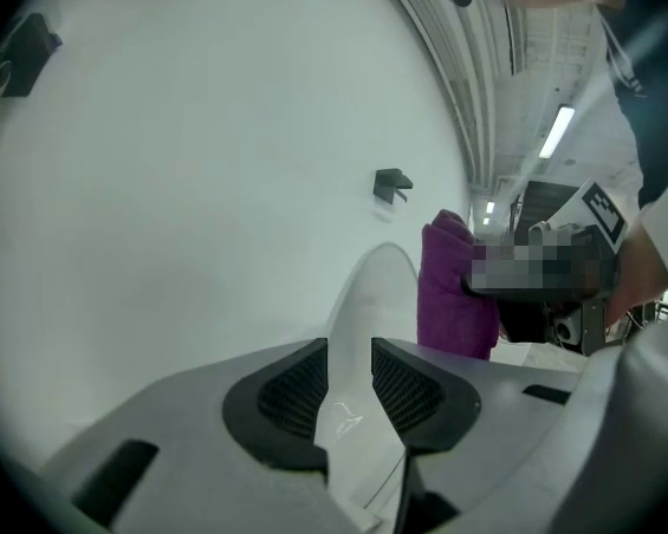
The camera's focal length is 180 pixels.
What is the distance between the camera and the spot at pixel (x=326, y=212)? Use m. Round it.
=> 0.50 m from the camera.
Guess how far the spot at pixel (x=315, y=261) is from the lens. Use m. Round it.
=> 0.50 m.
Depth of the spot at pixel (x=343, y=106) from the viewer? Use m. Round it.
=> Estimated at 0.45 m.
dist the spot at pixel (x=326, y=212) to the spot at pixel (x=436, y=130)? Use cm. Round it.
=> Approximately 143 cm.
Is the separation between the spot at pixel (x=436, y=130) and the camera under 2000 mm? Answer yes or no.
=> Yes.
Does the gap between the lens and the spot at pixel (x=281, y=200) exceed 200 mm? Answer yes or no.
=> Yes.
